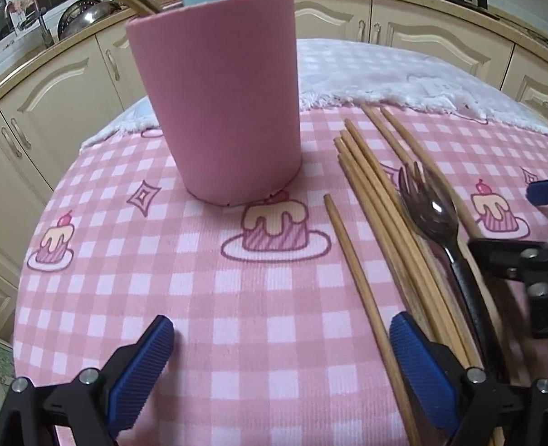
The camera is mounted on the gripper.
(1) Would point x=467, y=158 be more than 40 cm from the camera in this shot? Return a boolean.
Solution: False
(2) How far from the camera would you say the pink cup is? Answer in cm.
Solution: 11.1 cm.
